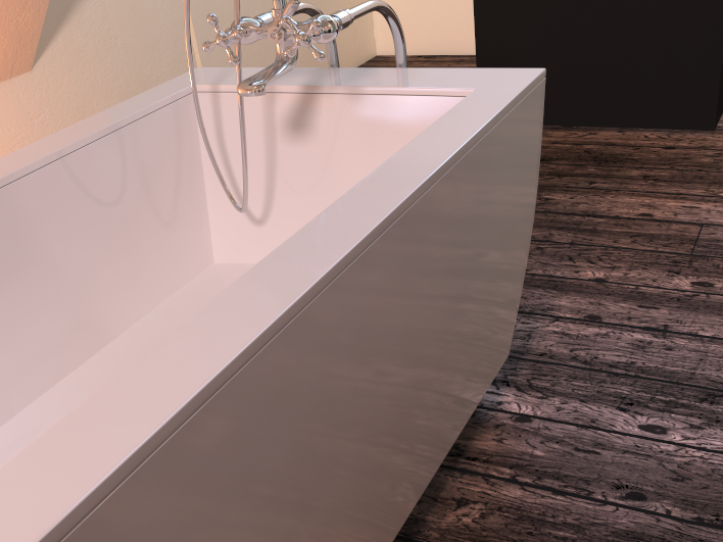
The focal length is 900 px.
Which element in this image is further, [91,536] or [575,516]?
[575,516]

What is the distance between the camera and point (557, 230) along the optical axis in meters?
2.66

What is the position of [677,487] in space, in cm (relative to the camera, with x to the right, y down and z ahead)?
(56, 39, 163)

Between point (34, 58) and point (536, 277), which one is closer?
point (536, 277)

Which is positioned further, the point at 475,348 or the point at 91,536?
the point at 475,348

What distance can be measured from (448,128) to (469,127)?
0.11 feet

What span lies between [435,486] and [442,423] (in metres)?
0.21

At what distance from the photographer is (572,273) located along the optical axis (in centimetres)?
241

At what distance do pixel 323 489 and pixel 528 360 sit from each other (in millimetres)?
1028

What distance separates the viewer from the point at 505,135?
5.12ft

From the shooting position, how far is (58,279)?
1602 mm

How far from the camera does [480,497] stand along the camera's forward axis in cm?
166

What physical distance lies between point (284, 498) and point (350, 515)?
231 millimetres

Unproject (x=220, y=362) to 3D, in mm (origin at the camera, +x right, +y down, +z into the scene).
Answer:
(-137, 89, 868)

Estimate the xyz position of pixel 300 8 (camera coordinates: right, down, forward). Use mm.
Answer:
(-119, -511, 1777)

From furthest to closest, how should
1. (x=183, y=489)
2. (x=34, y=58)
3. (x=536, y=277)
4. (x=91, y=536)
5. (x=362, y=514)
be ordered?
(x=34, y=58), (x=536, y=277), (x=362, y=514), (x=183, y=489), (x=91, y=536)

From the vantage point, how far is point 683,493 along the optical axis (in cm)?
162

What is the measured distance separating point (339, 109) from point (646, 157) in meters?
1.67

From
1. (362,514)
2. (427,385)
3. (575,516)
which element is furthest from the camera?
(575,516)

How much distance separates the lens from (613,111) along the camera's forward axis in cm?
341

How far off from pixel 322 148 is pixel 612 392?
79cm

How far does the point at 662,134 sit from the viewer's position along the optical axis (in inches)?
131

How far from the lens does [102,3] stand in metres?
3.02
